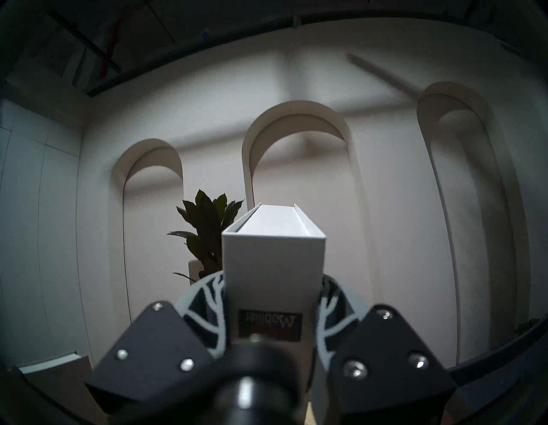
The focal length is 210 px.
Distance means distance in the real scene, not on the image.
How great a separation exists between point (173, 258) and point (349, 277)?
4.621 feet

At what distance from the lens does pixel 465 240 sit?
1334 millimetres

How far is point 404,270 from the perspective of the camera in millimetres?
1232

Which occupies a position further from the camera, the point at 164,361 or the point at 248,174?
the point at 248,174

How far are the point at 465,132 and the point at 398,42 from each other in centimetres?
93.3

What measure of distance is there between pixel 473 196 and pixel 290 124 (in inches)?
61.82

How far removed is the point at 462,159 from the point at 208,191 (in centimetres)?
200.1

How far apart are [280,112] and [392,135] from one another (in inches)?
33.52

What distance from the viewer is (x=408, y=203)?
1274mm

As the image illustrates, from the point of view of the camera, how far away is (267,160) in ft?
5.535

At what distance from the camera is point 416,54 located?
1386mm

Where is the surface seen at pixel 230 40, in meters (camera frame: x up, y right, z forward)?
(1.628, -0.386, 1.743)

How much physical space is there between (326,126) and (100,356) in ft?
9.368

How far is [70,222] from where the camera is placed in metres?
1.645

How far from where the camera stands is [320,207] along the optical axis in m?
1.562

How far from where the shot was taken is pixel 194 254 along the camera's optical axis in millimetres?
1216

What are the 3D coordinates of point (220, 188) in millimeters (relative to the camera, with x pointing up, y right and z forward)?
(185, -368, 1510)

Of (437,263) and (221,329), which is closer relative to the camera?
(221,329)

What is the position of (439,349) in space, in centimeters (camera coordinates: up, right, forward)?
(-89.7, 111.1, 112.1)

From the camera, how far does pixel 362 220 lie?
146.3 centimetres

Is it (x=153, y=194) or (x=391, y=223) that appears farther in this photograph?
(x=153, y=194)

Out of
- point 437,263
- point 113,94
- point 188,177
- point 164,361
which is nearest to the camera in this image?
point 164,361

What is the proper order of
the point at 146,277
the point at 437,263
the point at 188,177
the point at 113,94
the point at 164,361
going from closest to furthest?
the point at 164,361 < the point at 437,263 < the point at 188,177 < the point at 146,277 < the point at 113,94
